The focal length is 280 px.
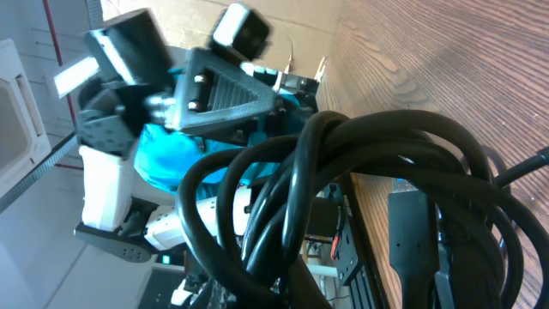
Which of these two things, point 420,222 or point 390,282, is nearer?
point 420,222

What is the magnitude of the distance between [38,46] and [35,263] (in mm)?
2158

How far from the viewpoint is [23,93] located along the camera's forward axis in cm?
194.1

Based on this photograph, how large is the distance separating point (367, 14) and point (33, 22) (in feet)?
10.612

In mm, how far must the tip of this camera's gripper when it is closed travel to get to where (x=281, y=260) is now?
22

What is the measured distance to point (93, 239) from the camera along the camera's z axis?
431 mm

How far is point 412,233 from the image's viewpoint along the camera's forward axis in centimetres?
11.0

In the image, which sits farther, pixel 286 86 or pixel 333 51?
pixel 286 86

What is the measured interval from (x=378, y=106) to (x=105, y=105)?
38.4cm

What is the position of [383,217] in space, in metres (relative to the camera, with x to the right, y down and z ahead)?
(0.148, 0.086, 0.370)

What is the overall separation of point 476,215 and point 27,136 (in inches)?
106.75

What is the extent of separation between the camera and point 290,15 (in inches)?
31.43

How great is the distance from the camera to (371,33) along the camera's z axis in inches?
21.48

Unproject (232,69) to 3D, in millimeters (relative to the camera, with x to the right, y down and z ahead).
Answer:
(-28, -60, 202)

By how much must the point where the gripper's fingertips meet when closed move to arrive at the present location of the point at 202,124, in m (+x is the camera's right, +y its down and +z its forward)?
(-0.048, -0.055, 0.101)

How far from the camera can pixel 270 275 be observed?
0.244 feet

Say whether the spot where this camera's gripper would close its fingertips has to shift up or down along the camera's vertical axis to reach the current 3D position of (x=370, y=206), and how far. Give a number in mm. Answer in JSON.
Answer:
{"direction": "down", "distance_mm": 44}

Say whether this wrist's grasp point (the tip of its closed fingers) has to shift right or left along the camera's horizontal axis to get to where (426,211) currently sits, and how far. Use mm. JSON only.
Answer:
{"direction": "right", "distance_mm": 60}

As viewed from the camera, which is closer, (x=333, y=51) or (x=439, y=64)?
(x=439, y=64)

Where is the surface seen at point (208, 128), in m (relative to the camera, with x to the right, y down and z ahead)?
(-0.045, -0.018, 0.199)

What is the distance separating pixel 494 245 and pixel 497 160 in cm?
16.2

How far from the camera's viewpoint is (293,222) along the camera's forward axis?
73mm

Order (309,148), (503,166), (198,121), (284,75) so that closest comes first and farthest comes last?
(309,148) → (198,121) → (503,166) → (284,75)

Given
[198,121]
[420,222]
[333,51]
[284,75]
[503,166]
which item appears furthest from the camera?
[284,75]

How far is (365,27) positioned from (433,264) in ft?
1.935

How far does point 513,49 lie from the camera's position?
22.9cm

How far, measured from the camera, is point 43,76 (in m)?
2.815
